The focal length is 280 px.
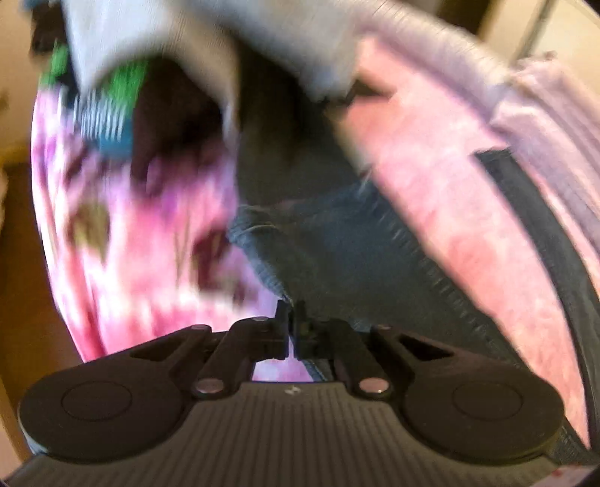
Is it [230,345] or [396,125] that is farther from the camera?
[396,125]

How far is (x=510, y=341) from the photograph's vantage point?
9.10 inches

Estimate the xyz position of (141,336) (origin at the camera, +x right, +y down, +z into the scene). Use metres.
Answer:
(-0.109, 0.067, 0.172)

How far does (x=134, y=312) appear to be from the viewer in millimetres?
179

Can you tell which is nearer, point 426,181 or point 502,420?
point 502,420

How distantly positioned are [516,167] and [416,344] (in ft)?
2.030

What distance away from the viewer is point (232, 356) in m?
0.075

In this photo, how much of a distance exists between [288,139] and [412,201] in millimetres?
161

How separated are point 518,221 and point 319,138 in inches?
14.41

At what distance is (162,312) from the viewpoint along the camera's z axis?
0.606ft

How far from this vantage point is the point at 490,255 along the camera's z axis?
0.296 metres

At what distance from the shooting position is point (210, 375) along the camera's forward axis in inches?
2.56

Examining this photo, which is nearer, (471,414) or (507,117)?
(471,414)

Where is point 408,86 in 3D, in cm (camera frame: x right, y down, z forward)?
(25.4, -34.9, 51.1)

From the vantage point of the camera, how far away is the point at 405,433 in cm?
4.4

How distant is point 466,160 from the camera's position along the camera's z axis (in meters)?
0.404

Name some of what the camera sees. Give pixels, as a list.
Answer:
- pink flowered blanket (150, 262)
- lilac ribbed cloth (544, 124)

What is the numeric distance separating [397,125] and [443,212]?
17.7cm
